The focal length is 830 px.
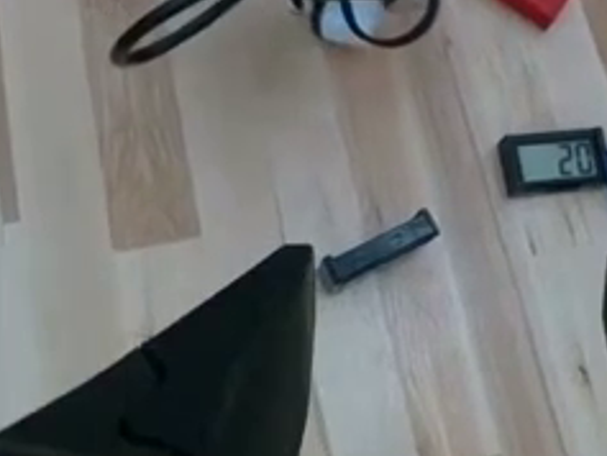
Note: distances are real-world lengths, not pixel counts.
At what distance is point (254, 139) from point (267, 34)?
0.07 metres

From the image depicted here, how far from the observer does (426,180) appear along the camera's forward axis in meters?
0.48

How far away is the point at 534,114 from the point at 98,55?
0.26m

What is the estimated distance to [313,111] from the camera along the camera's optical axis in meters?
0.48

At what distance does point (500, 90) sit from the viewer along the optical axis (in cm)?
49.6

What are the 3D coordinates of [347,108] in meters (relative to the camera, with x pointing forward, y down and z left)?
(0.484, -0.070, -0.026)

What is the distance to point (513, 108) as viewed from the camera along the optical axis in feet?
1.62

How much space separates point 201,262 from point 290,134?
0.290 feet

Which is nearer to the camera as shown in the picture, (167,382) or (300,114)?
(167,382)

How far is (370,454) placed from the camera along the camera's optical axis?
0.44 meters

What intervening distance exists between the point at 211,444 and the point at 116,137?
16.47 inches

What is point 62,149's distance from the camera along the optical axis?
1.522 ft

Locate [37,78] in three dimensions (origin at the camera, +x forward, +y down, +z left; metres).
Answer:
(0.472, -0.084, 0.147)

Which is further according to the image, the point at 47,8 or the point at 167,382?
the point at 47,8

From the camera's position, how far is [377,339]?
17.89 inches

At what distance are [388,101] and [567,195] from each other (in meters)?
0.12

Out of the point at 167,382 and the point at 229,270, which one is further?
the point at 229,270

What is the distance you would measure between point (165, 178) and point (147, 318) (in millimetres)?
77

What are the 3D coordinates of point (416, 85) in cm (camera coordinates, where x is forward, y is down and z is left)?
(49.2, -8.6, -6.9)

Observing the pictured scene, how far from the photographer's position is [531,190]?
1.547 feet

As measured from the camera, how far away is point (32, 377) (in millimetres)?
436
